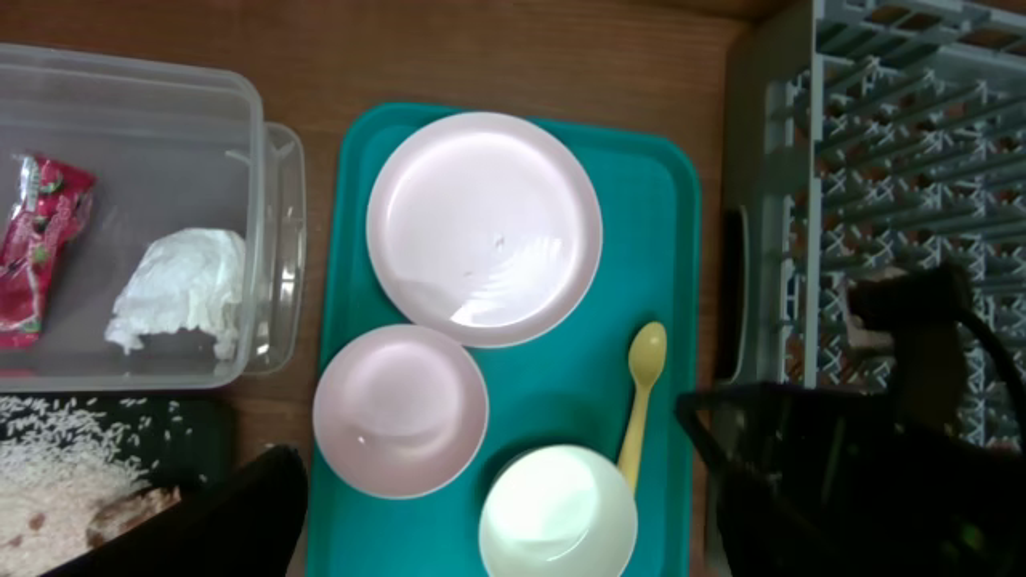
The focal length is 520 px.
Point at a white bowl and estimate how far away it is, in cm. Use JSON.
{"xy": [483, 210], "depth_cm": 42.9}
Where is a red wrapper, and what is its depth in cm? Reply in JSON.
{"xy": [52, 210], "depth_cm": 32.4}
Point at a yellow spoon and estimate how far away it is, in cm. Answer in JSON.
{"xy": [646, 355], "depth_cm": 43.9}
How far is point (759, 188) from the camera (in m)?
0.44
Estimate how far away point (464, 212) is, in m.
0.43
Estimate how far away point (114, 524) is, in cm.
35.0
